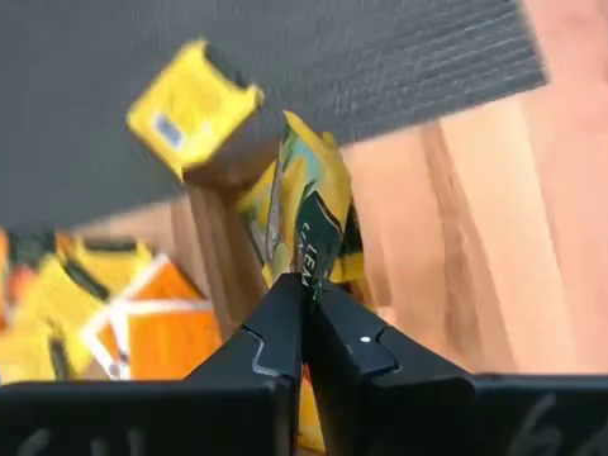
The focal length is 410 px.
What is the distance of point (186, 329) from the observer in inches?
9.79

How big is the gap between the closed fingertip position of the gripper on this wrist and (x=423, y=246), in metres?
0.149

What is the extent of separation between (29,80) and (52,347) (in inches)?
7.85

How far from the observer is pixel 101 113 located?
11.11 inches

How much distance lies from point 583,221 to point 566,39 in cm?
10.1

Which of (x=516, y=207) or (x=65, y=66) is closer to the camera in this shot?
(x=516, y=207)

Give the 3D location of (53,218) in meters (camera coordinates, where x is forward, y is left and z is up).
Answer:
(0.282, 0.180, 0.007)

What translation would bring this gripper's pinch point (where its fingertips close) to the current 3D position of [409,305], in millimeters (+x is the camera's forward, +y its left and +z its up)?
(131, -59, -26)

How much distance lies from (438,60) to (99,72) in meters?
0.229

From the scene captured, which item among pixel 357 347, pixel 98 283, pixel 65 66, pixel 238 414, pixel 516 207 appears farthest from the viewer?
pixel 65 66

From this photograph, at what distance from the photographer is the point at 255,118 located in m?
0.262

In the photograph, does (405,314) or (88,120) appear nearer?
(405,314)

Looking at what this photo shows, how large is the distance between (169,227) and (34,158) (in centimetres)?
12.3

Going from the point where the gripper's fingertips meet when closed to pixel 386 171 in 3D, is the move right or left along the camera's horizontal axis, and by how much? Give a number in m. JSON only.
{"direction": "right", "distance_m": 0.047}

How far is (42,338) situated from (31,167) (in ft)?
0.410

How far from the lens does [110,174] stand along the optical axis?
277 mm

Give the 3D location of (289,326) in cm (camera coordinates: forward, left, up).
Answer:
(7.5, 0.3, -1.8)

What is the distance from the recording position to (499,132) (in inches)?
9.48

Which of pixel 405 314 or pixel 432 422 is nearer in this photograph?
pixel 432 422

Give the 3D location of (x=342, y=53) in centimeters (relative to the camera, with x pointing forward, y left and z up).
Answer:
(25.7, -2.3, 10.8)

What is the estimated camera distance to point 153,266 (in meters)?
0.261

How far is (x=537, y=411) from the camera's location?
36 mm

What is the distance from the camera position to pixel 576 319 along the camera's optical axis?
228 millimetres

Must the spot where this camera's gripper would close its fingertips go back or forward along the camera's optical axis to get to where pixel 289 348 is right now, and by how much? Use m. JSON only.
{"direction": "back", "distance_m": 0.043}

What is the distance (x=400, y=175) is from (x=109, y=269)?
0.196m

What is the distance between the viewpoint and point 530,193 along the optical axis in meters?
0.236

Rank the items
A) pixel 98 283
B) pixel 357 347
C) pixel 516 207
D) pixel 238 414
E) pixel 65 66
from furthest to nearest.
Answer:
pixel 65 66
pixel 98 283
pixel 516 207
pixel 357 347
pixel 238 414
